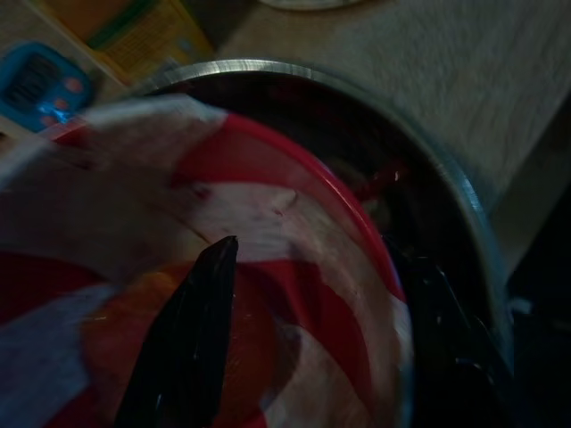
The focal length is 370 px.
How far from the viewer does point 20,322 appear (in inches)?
5.09

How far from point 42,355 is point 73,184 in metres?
0.067

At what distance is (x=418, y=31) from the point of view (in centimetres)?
22.9

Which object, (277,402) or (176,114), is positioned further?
(277,402)

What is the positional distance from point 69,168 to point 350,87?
0.103 meters

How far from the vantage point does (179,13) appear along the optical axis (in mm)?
252

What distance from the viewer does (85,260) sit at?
0.144m

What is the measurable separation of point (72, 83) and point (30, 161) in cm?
26.8

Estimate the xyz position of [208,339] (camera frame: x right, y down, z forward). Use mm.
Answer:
(-17, 27, 77)

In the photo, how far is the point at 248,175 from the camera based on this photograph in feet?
0.416

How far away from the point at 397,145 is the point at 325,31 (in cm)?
15.9

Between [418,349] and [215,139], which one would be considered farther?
[215,139]

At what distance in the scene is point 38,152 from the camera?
0.103 metres

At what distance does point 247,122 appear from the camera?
102 mm

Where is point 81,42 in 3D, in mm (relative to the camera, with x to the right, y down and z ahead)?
(-135, -110, 234)

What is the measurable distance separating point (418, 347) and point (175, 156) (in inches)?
3.78

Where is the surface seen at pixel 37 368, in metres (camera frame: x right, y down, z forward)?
(-0.092, 0.057, 0.132)

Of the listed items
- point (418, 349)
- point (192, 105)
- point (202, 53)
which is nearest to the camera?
point (418, 349)

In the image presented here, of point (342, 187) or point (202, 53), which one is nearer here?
point (342, 187)

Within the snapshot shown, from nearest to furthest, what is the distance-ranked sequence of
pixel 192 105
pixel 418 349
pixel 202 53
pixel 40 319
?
pixel 418 349 < pixel 192 105 < pixel 40 319 < pixel 202 53

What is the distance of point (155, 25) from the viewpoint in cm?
24.8

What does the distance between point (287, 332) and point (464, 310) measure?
0.101m

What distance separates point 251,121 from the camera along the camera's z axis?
103 mm
